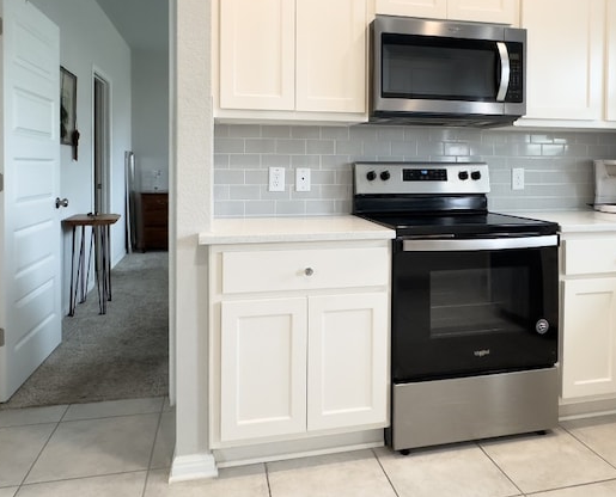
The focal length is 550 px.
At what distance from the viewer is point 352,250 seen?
79.6 inches

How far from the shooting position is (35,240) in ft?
9.84

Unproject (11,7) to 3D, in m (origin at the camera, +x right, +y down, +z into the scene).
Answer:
(-1.41, -1.15, 2.67)

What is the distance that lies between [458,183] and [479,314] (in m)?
0.76

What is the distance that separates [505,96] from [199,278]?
1514 millimetres

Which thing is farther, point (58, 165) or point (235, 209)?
point (58, 165)

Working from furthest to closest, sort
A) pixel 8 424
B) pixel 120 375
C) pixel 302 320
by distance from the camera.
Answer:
pixel 120 375 > pixel 8 424 > pixel 302 320

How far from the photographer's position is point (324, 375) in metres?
2.04

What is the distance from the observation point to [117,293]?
16.6 ft

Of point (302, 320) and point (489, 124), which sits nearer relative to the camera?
point (302, 320)

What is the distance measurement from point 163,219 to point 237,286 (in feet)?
19.8

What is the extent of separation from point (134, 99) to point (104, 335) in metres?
5.22

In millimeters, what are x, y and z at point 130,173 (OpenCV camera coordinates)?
(-2501, -1056, 7843)

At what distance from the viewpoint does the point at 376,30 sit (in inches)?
87.9

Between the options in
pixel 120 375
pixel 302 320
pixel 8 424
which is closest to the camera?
pixel 302 320

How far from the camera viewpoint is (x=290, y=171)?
257cm

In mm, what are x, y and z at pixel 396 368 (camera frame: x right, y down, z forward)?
(341, 463, 2090)

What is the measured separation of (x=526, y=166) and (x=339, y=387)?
1.61 meters

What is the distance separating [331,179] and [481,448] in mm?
1348

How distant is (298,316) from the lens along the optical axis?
2.00m

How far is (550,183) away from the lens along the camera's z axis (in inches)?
114

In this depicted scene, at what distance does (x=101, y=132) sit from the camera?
6523 millimetres
